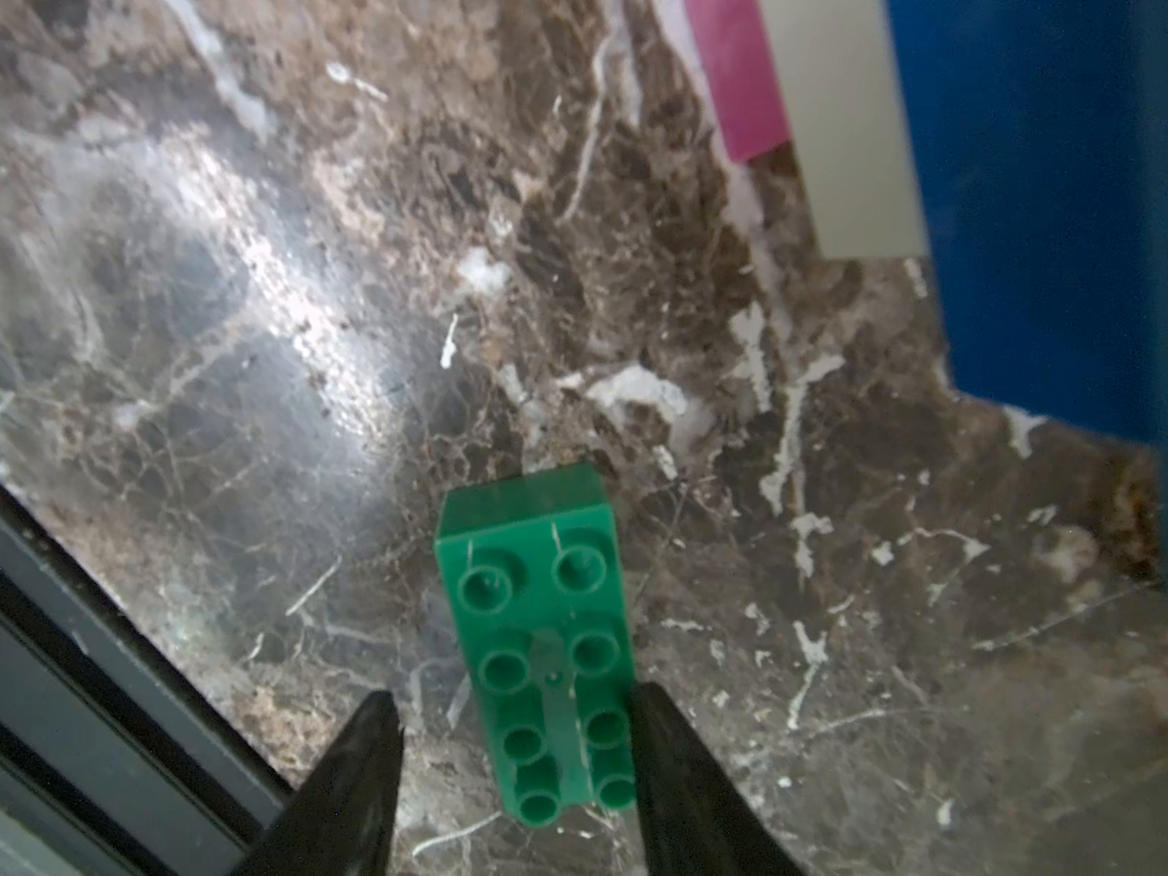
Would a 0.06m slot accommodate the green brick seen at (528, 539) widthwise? yes
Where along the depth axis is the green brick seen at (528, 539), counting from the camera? 8.4cm
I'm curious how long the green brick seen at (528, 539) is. 6.3cm
